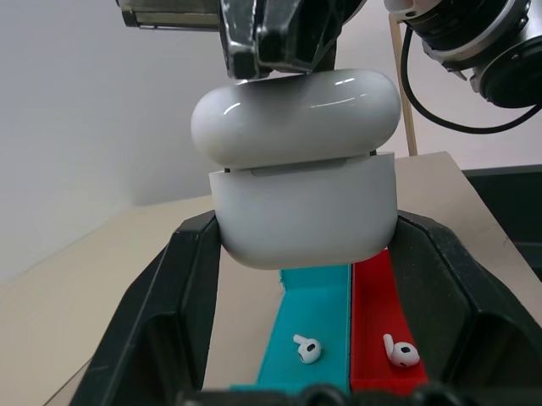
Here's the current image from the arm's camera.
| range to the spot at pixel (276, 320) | 0.286 m |
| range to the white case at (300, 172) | 0.084 m |
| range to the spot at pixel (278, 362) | 0.240 m |
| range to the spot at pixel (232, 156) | 0.080 m |
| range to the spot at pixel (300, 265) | 0.091 m |
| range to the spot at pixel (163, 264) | 0.069 m |
